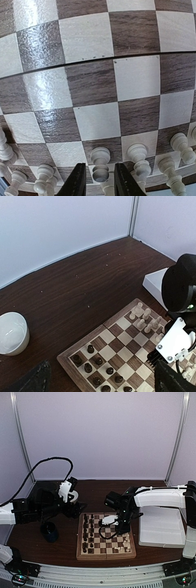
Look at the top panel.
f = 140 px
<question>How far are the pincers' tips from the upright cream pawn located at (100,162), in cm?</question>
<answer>0.7 cm</answer>
